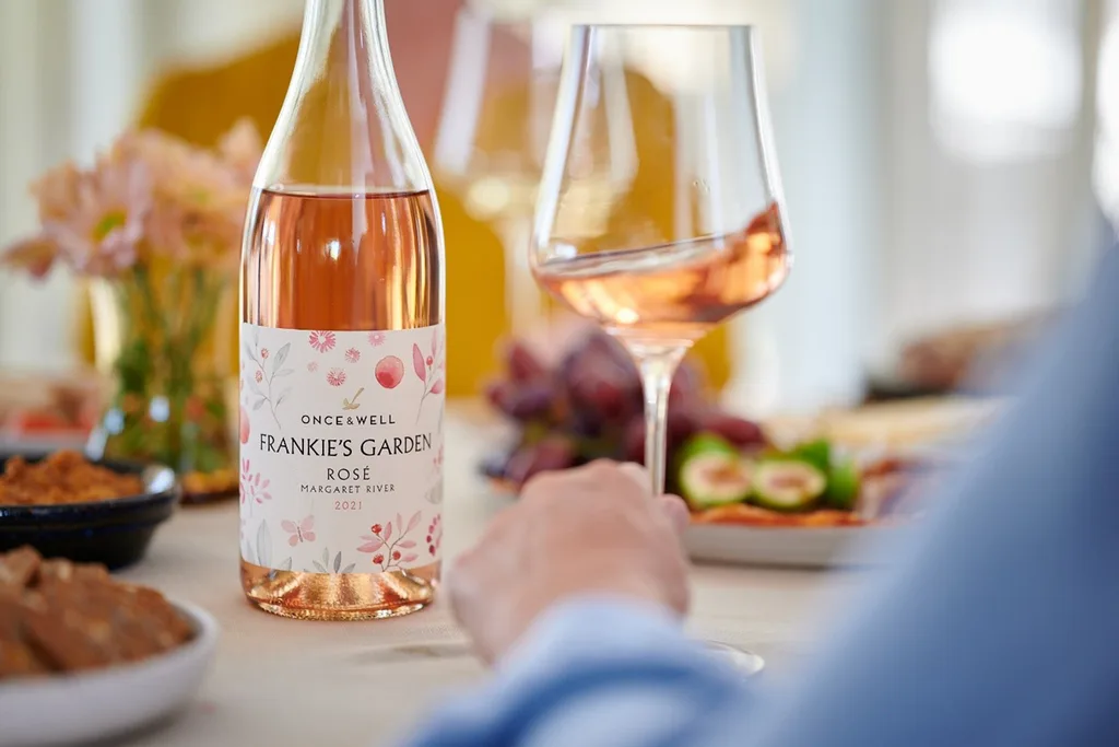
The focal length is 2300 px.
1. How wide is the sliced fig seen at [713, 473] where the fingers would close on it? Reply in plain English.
Probably around 40 mm.
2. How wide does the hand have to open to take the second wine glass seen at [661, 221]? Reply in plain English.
Around 104 mm across.
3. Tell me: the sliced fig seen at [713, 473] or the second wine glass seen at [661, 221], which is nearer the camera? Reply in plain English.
That would be the second wine glass.
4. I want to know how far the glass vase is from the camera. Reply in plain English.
1235 mm.
